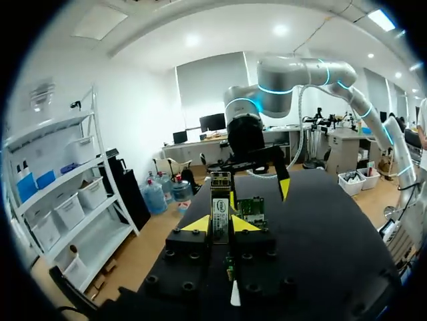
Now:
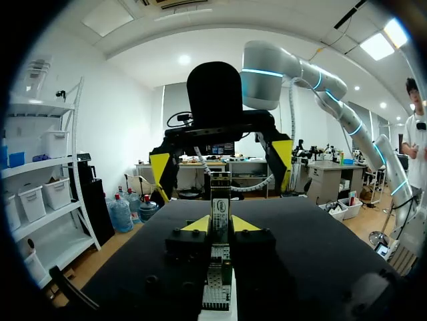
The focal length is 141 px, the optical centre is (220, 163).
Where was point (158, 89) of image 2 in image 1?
[171, 72]
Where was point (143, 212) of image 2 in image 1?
[176, 191]
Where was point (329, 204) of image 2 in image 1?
[348, 173]
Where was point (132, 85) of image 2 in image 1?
[143, 75]
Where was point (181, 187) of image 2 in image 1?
[208, 162]
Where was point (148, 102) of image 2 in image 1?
[162, 86]
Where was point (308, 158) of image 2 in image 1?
[327, 127]
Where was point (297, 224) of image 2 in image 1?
[313, 194]
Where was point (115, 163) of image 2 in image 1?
[142, 151]
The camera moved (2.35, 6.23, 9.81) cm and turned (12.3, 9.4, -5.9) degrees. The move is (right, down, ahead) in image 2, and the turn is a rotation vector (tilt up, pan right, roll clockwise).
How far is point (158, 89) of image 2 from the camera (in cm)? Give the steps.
Match in image 1: (171, 72)
Lens distortion: too large to triangulate
Depth ~ 291.6 cm
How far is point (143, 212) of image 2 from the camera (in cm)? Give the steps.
Match in image 1: (176, 191)
Lens distortion: too large to triangulate
Depth ~ 135.6 cm
